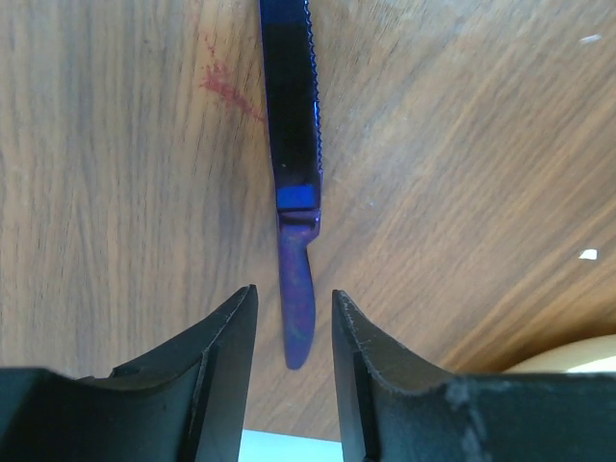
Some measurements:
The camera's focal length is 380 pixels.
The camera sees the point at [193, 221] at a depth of 16.1 cm.
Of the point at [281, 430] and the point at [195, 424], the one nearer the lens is the point at [195, 424].
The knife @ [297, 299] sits 18.8 cm from the camera.
